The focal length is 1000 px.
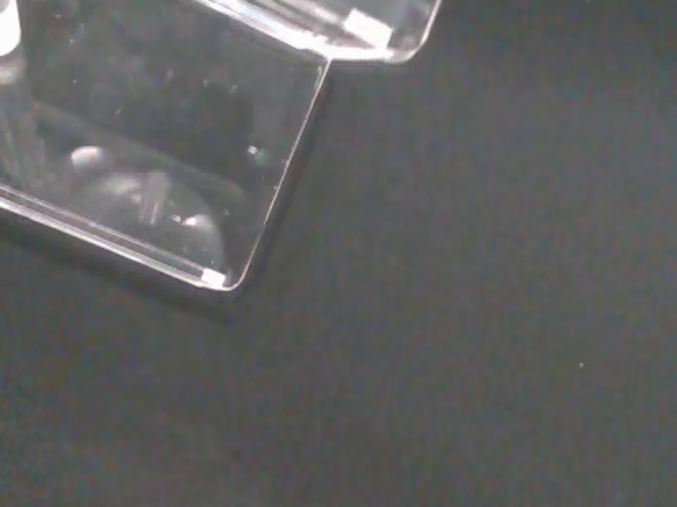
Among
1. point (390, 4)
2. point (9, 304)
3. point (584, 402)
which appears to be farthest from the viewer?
point (584, 402)

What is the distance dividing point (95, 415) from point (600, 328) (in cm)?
17.1

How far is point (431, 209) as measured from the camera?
1.119 ft

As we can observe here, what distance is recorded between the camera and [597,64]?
367mm

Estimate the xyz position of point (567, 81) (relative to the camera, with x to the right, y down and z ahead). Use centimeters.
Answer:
(8.3, -6.3, 36.3)

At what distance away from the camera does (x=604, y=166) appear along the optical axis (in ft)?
1.180

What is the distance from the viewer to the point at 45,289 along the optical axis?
30.7cm

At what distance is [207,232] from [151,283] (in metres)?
0.024

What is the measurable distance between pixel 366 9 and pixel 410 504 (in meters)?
0.205

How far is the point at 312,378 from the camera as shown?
32.1 cm

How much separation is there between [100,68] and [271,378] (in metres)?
0.113

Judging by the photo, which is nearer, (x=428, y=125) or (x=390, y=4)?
(x=390, y=4)

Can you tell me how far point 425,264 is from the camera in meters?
0.337

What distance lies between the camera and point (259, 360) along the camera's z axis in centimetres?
31.8

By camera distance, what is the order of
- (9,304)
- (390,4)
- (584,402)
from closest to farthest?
(390,4) → (9,304) → (584,402)

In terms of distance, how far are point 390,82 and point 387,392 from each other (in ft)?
0.350

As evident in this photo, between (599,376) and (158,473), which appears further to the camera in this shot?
(599,376)

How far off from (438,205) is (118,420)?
126 millimetres

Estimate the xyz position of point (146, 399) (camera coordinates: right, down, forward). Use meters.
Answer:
(-0.059, 0.045, 0.308)

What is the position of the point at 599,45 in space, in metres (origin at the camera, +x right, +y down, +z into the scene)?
(0.096, -0.077, 0.368)

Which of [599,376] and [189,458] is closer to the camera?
[189,458]

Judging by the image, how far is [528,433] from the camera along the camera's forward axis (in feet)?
1.097

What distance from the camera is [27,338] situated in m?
0.304
